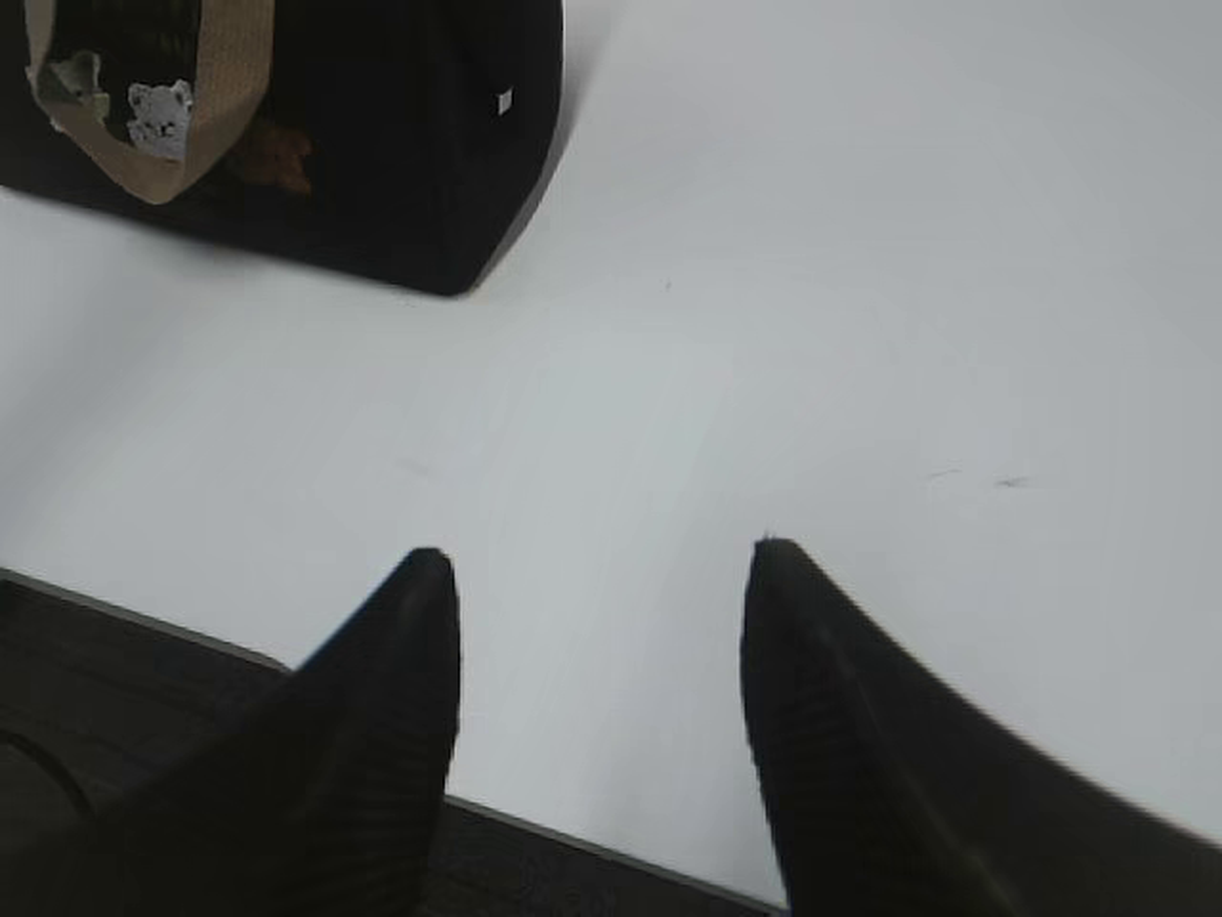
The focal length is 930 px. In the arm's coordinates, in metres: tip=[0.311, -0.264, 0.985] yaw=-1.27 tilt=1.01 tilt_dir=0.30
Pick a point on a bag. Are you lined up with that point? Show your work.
Bag: pixel (409, 134)
Going straight down, the gripper lands at: (588, 882)
Offset right in the picture: about -0.074 m
Offset up in the picture: about 0.262 m
Picture right, in the arm's axes = (cos(yaw), sin(yaw)) = (cos(-1.27), sin(-1.27)) = (0.296, -0.955)
Picture up, in the arm's axes = (-sin(yaw), cos(yaw)) = (0.955, 0.296)
Move = offset right * picture right + offset up * picture up = -0.074 * (0.296, -0.955) + 0.262 * (0.955, 0.296) = (0.228, 0.148) m
New position = tip + move = (0.311, -0.264) + (0.228, 0.148) = (0.539, -0.116) m
Distance to move = sqrt(0.228^2 + 0.148^2) = 0.272 m
Lined up (within 0.02 m)? 0.272 >= 0.02, so no
